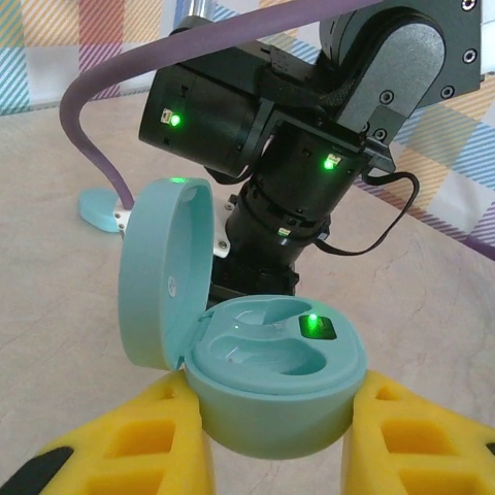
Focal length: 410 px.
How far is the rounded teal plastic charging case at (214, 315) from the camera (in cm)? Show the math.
Actual size ≈ 5.5 cm
Edge pixels: (127, 230), (339, 437)
Size in pixels = √((339 − 127)² + (437 − 230)²) = 296 px
Depth = focal length × actual size / size in pixels = 410 × 5.5 / 296 = 7.6 cm
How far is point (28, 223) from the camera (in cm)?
40.1
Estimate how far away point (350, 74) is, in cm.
19.0
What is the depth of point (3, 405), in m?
0.266
